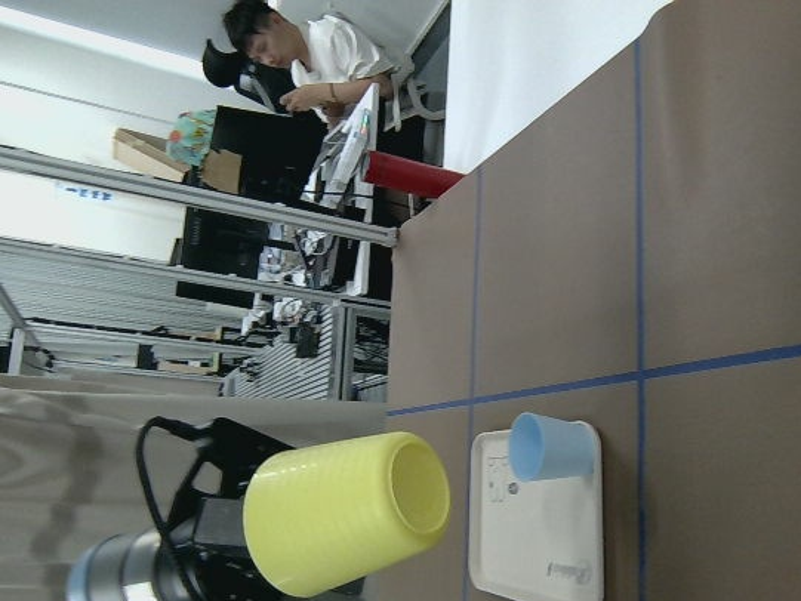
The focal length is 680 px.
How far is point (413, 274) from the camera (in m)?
1.38
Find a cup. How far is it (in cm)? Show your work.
Position in the image: (551, 447)
Edge pixels: (510, 447), (594, 447)
Apparent size = 594 - 510 = 84 px
True size ≈ 9.8 cm
Distance from the camera = focal length · true size / apparent size = 680 · 9.8 / 84 = 79.3 cm
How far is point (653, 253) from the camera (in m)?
0.73
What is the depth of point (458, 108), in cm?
153.1
